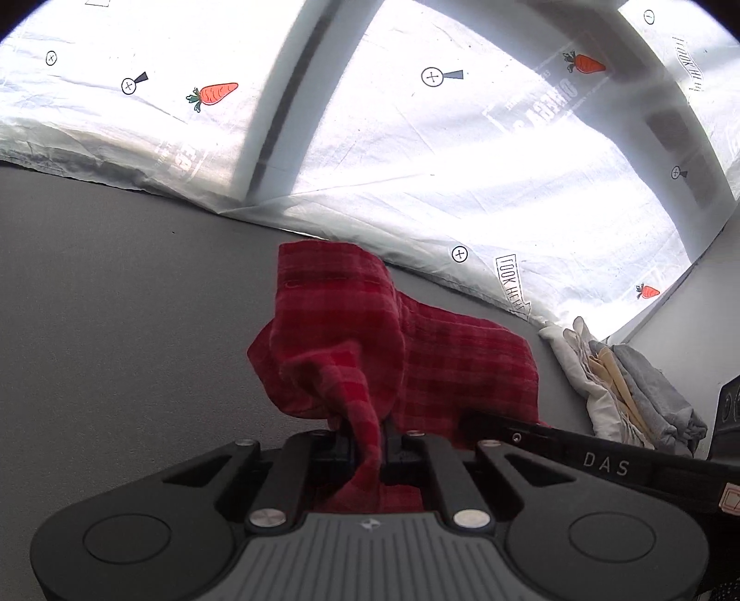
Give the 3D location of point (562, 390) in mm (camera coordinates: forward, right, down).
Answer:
(498, 316, 87)

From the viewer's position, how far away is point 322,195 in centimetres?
44.0

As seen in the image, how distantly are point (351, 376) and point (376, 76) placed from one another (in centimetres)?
38.0

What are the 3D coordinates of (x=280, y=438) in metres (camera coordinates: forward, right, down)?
(0.246, -0.067, 0.076)

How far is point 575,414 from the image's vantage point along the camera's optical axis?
46.9 cm

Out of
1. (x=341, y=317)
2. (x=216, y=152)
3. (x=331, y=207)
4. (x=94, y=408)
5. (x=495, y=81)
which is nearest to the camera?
(x=341, y=317)

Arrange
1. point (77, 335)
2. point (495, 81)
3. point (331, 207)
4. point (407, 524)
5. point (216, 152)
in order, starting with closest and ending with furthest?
1. point (407, 524)
2. point (77, 335)
3. point (495, 81)
4. point (216, 152)
5. point (331, 207)

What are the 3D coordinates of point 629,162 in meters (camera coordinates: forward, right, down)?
(0.400, 0.439, -0.296)

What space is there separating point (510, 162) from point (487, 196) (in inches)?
2.66

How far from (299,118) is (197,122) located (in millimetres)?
138

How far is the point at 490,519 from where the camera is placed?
58 mm

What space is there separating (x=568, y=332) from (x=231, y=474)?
616 mm

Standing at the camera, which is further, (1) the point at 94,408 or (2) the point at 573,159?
(2) the point at 573,159

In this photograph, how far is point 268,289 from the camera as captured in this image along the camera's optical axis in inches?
13.90

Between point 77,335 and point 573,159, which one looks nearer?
point 77,335

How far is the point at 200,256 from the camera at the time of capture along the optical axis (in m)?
0.337

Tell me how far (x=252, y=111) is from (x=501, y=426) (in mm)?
425

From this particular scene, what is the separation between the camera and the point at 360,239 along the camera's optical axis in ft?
1.599

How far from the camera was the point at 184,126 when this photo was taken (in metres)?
0.343

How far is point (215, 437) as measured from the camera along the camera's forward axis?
0.726 ft

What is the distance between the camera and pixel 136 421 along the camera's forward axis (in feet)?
0.646

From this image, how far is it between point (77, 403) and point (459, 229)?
538mm

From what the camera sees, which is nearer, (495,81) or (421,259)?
(495,81)
